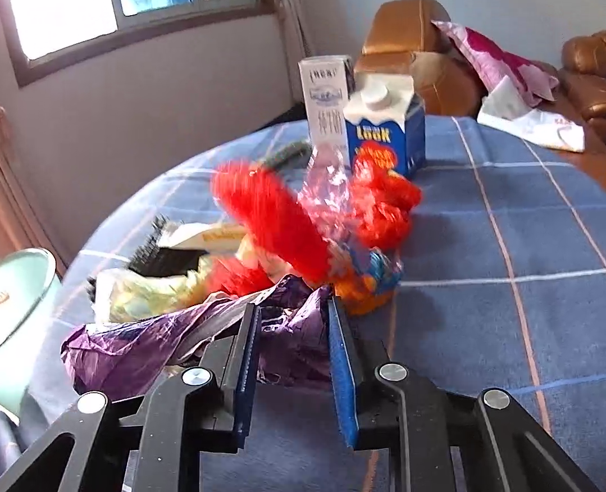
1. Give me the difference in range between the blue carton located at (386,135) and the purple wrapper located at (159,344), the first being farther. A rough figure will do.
approx. 21 cm
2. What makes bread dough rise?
Yeast
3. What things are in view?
There are cartons, crumpled wrappers, a fluffy red item, a black brush-like item, a covered table, brown leather seating, a cushion and a window.
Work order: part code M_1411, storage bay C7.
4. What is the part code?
The part code is M_1411.
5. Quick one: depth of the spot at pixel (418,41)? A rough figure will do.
approx. 109 cm
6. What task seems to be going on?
The gripper seems to be picking up litter from a table.
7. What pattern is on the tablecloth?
It has thin white, orange and light blue lines crossing on a blue background.
